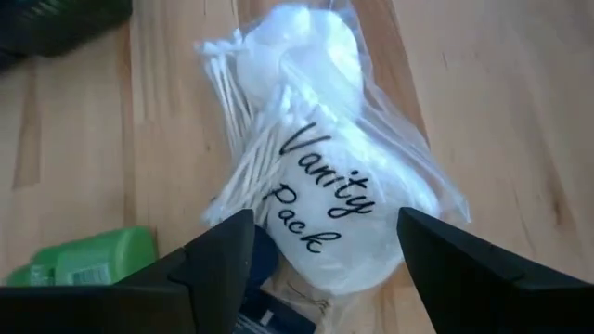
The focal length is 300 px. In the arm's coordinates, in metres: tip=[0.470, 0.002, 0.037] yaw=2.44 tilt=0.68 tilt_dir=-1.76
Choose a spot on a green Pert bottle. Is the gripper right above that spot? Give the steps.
Green Pert bottle: pixel (96, 260)
Going straight down, the gripper lands at: (342, 220)
Gap right in the image ≈ -0.132 m
Gap up in the image ≈ -0.020 m
Image right, in the arm's axes = (cos(yaw), sin(yaw)) = (cos(2.44), sin(2.44)) = (-0.764, 0.645)
Image up, in the arm's axes = (-sin(yaw), cos(yaw)) = (-0.645, -0.764)
Move = gap right * image right + gap up * image up = -0.132 * (-0.764, 0.645) + (-0.020) * (-0.645, -0.764) = (0.114, -0.070) m
New position = tip + move = (0.470, 0.002) + (0.114, -0.070) = (0.584, -0.068) m
Distance to move = sqrt(0.114^2 + (-0.070)^2) = 0.134 m
Lined up (within 0.02 m)? 0.134 >= 0.02, so no
